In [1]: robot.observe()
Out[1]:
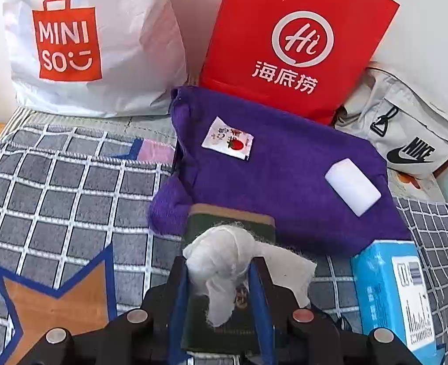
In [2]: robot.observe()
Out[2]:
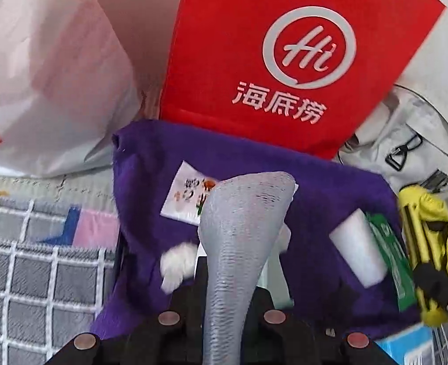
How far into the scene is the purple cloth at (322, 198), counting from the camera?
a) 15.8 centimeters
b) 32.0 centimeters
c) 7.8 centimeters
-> b
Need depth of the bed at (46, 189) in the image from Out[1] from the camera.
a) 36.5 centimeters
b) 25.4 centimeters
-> b
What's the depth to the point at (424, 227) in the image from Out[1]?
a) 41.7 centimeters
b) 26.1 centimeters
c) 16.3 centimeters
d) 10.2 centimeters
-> a
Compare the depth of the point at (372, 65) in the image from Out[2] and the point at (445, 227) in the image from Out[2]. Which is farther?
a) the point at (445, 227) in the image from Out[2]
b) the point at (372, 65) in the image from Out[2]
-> b
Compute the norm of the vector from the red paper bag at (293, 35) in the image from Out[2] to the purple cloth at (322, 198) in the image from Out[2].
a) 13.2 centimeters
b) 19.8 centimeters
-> b
